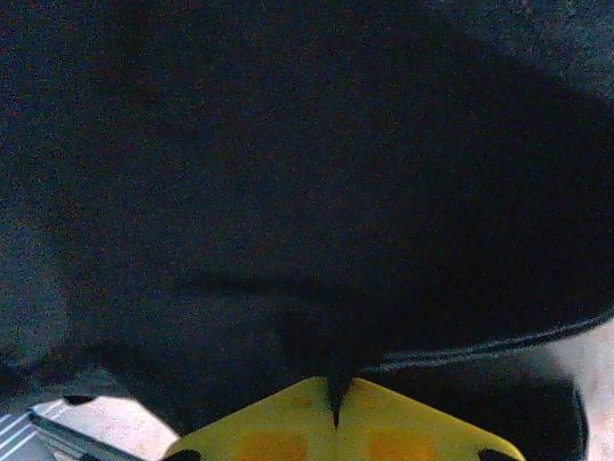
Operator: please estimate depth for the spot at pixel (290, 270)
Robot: 17 centimeters
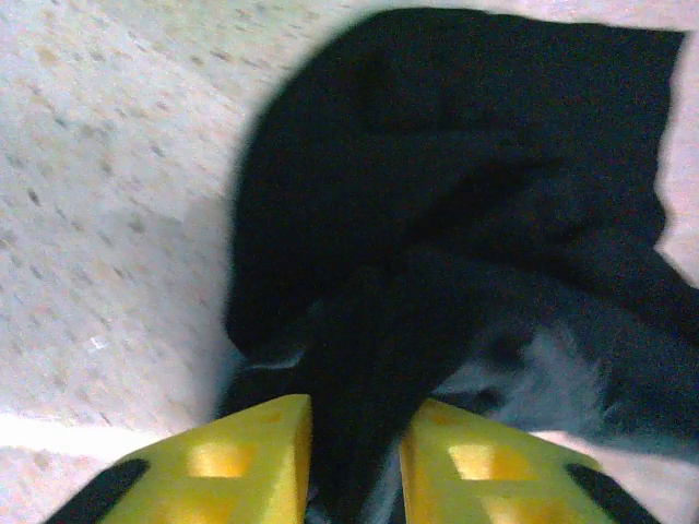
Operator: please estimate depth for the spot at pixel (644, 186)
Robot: 31 centimeters
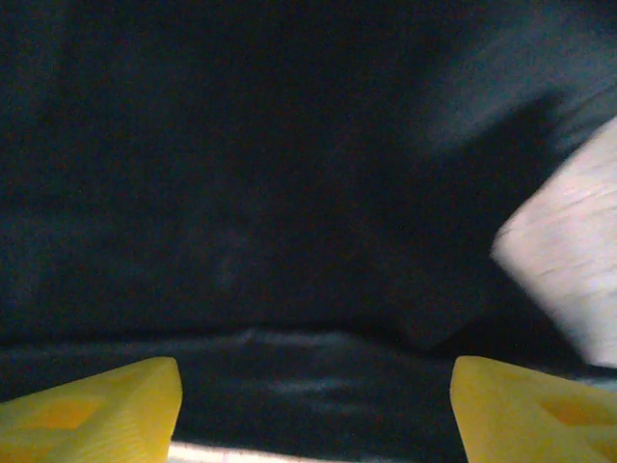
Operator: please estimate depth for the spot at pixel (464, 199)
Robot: 17 centimeters
